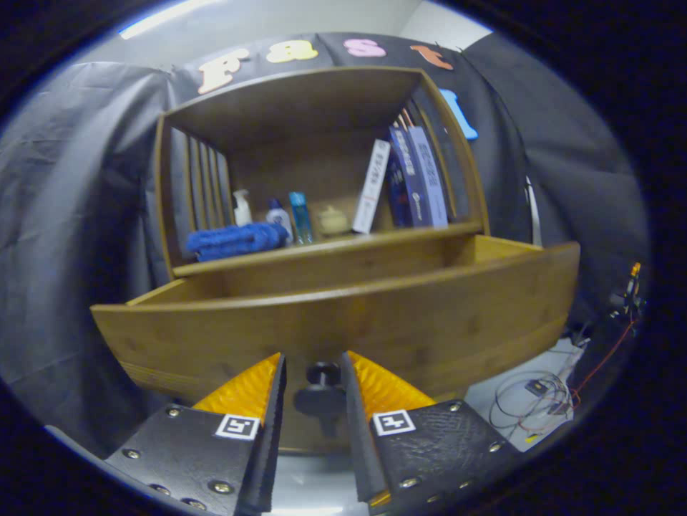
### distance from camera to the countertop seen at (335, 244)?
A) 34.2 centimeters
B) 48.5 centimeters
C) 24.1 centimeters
A

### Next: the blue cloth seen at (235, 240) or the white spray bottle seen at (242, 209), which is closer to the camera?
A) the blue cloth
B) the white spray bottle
A

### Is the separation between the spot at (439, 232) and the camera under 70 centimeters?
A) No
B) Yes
B

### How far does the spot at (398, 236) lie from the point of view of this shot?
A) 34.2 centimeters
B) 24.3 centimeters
A

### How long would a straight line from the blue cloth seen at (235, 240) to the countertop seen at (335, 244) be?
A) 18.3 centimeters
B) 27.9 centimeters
A

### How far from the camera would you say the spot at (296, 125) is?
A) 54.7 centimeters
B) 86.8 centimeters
A

